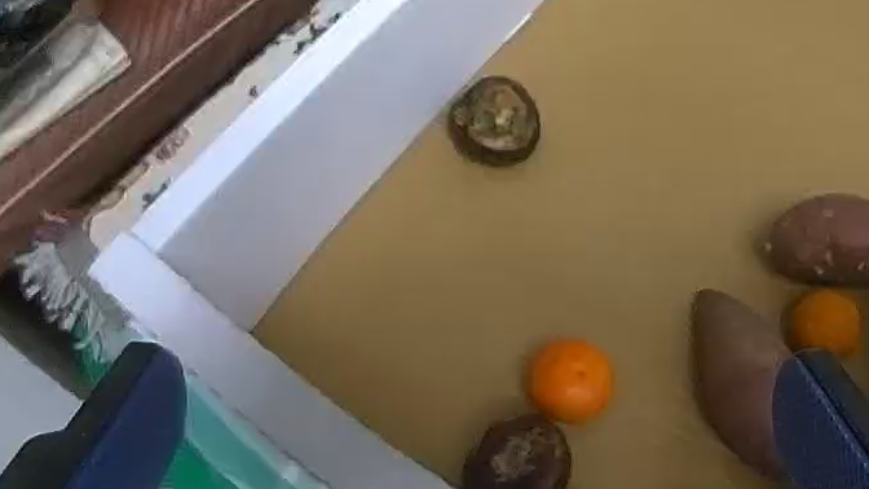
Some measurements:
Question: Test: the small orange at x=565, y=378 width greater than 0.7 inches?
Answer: Yes

